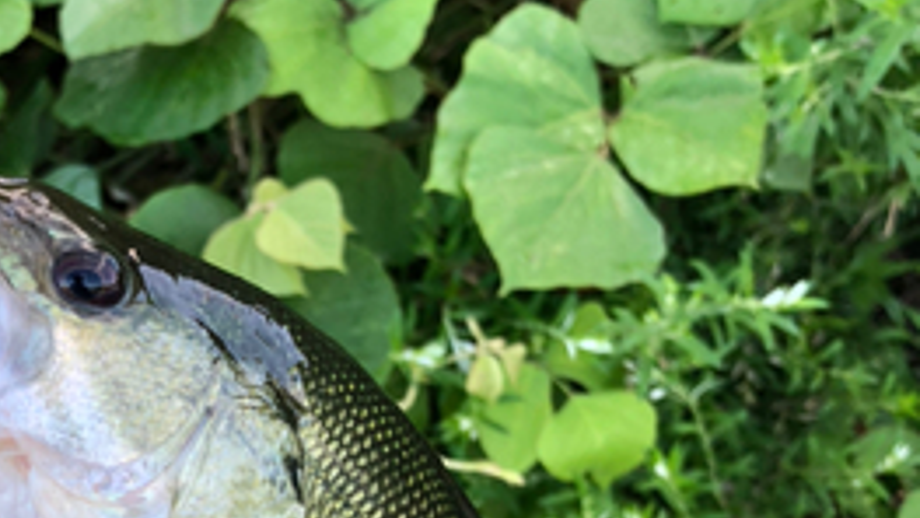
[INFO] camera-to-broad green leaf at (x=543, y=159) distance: 558 mm
